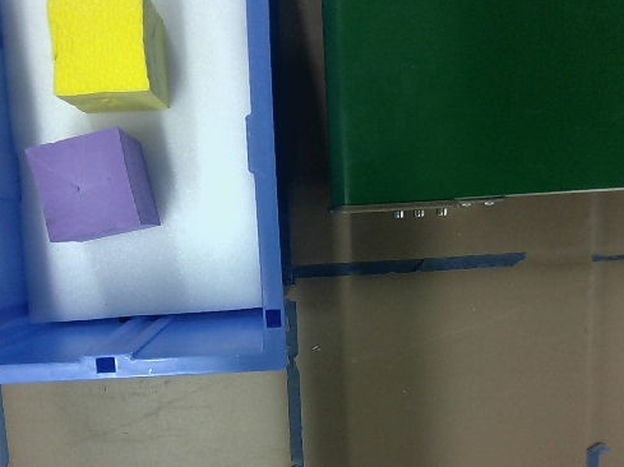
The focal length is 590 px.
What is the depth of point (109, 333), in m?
0.41
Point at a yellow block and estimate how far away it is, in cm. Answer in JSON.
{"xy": [105, 55], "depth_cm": 35.3}
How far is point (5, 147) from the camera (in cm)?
41.0
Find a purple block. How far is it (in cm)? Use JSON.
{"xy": [89, 186], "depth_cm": 36.9}
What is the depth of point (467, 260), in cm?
46.1
